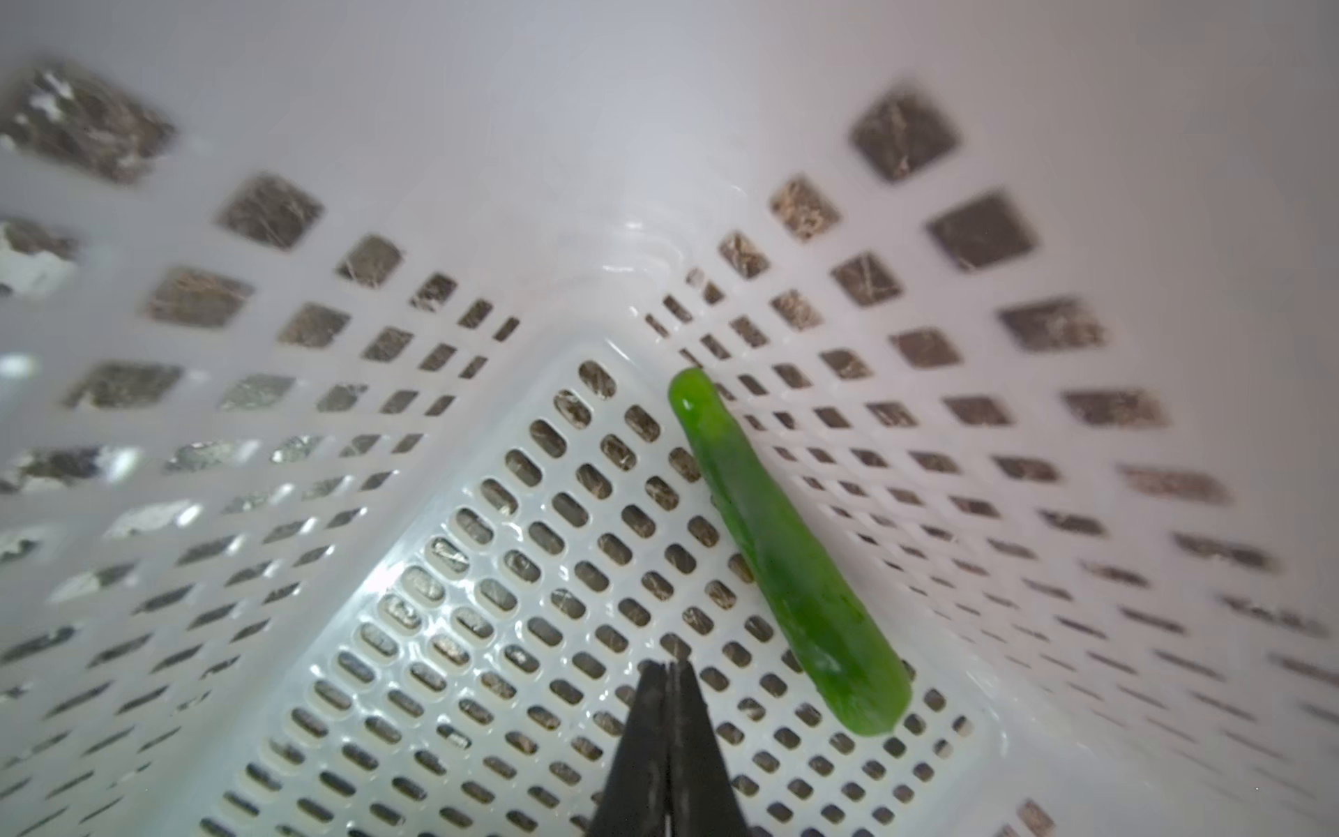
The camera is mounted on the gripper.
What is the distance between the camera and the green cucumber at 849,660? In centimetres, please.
12.1 cm
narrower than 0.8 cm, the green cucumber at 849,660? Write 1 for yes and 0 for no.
0
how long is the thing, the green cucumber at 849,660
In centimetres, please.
10.0 cm
